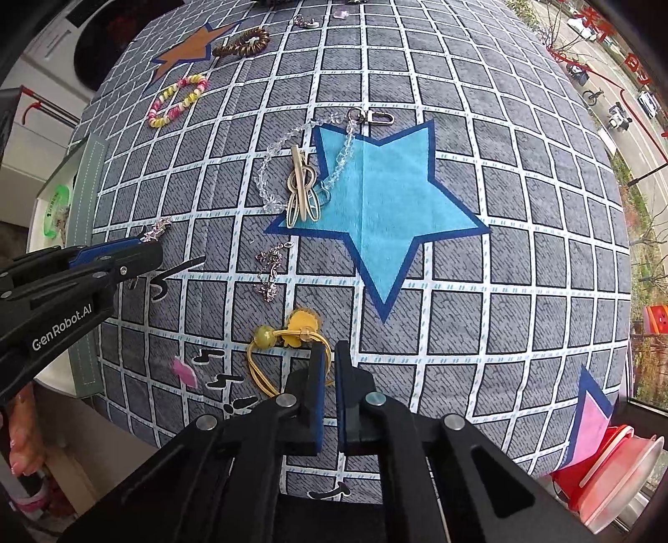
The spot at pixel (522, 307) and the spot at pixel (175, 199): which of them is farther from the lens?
the spot at pixel (175, 199)

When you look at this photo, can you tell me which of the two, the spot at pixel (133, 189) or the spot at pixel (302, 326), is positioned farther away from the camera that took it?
the spot at pixel (133, 189)

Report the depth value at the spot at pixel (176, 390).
about 0.155 m

